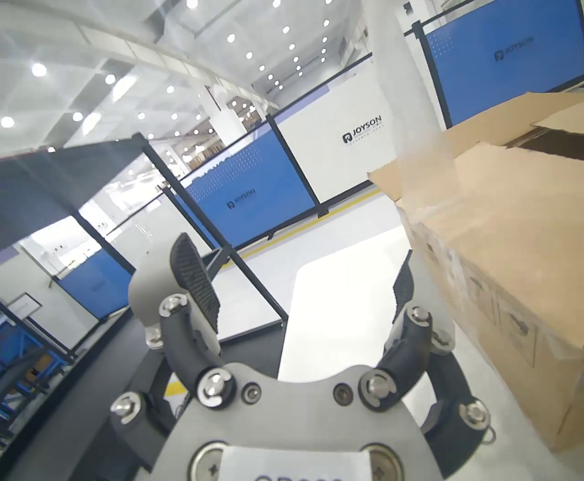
Q1. Find the depth of the point at (235, 237). Answer in cm. Number only.
A1. 275.4

Q2. Is distance camera to the point at (313, 283) smaller than 20 cm? Return a boolean.
A2. false

Q3. Between the point at (320, 283) and the point at (268, 261), which is at greater depth?
A3. point at (268, 261)

Q4. Need the closer of the point at (69, 151) and the point at (290, 115) to the camera.
A4. point at (69, 151)

